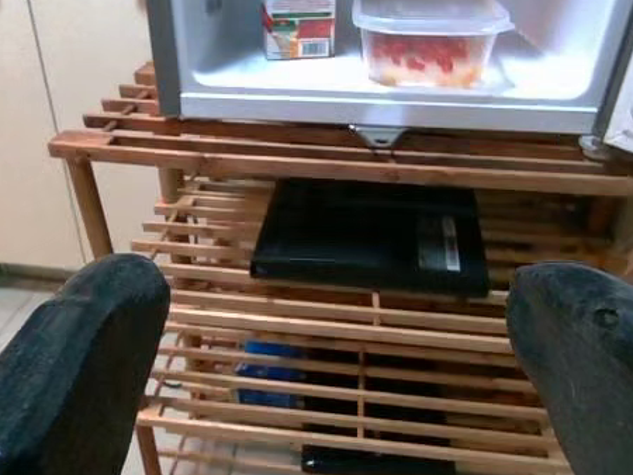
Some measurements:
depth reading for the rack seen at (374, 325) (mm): 587
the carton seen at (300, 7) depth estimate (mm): 560
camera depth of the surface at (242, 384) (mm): 787
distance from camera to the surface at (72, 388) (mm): 63
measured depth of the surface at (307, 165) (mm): 487
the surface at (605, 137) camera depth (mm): 471
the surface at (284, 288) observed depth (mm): 650
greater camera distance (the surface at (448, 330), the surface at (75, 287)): surface at (448, 330)
